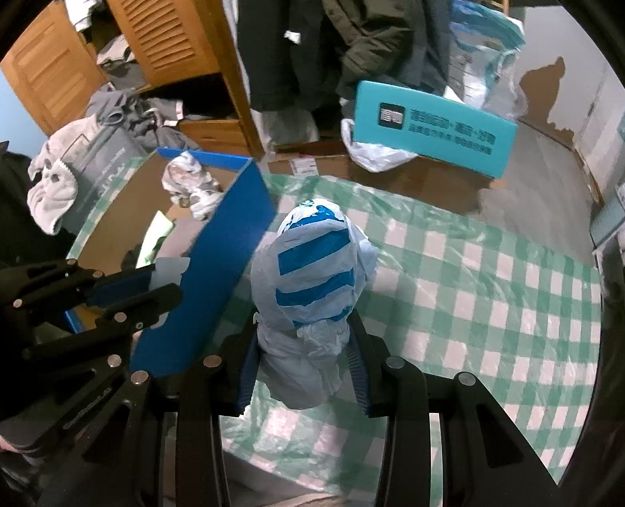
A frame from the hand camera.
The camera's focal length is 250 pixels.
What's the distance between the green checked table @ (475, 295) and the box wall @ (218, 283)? Roughly 33.2 centimetres.
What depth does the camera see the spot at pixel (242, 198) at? Roughly 27.0 centimetres.
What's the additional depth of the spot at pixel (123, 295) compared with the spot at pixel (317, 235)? Roughly 3.9 centimetres.
